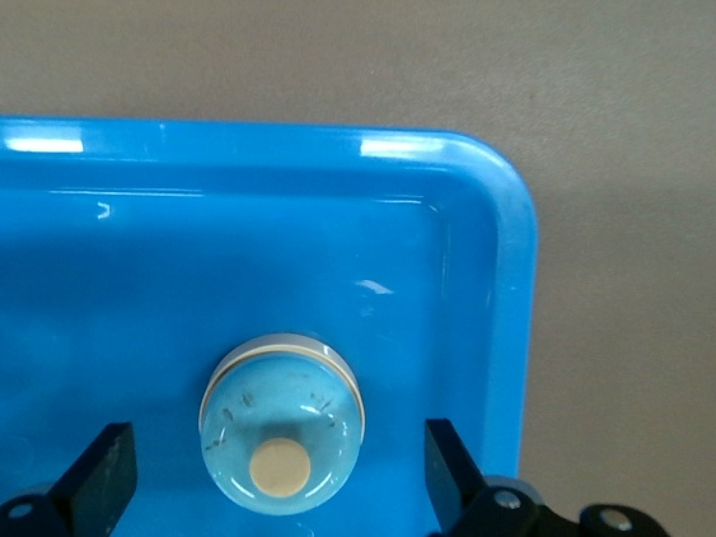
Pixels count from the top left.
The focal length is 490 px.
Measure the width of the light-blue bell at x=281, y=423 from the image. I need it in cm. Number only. 6.1
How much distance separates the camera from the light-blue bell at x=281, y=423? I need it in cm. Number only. 16.6
